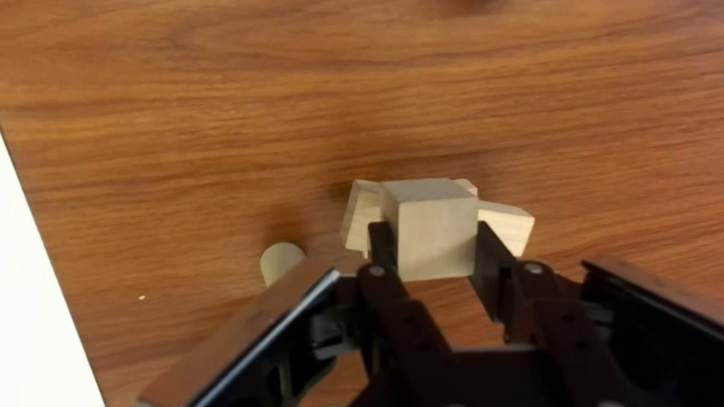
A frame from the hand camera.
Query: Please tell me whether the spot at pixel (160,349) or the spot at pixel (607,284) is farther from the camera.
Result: the spot at pixel (160,349)
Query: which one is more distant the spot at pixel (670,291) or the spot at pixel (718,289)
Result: the spot at pixel (718,289)
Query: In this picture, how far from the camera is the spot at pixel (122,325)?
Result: around 21.5 centimetres
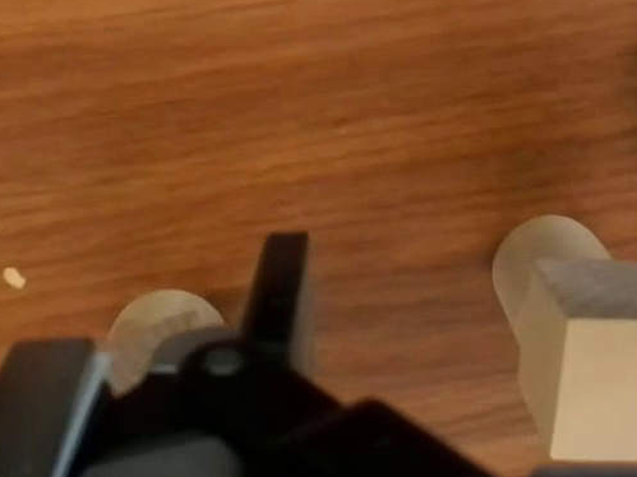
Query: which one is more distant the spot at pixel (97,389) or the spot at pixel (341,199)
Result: the spot at pixel (341,199)
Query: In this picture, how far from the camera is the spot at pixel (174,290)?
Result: around 22.9 centimetres
